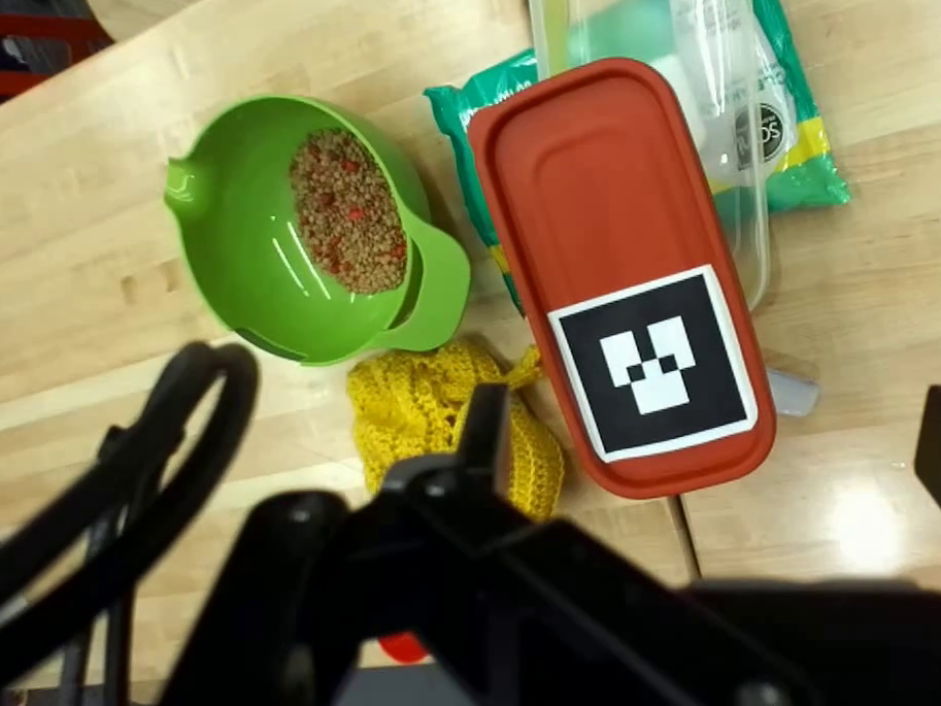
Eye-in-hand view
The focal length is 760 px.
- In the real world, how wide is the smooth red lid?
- 4.5 in
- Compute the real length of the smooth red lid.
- 9.2 in
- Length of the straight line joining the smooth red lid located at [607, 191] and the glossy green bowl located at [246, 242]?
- 12.9 in
